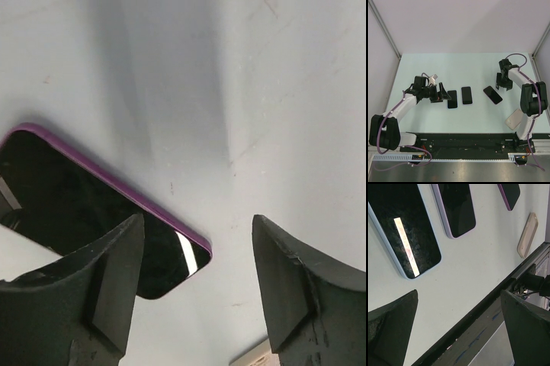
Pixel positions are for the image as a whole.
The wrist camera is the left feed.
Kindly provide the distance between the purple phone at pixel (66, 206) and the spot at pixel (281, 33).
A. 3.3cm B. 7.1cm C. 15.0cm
C
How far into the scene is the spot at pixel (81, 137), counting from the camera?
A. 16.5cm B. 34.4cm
A
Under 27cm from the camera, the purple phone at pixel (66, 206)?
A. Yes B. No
A
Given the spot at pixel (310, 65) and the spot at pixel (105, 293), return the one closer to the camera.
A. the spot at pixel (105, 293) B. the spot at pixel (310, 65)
A
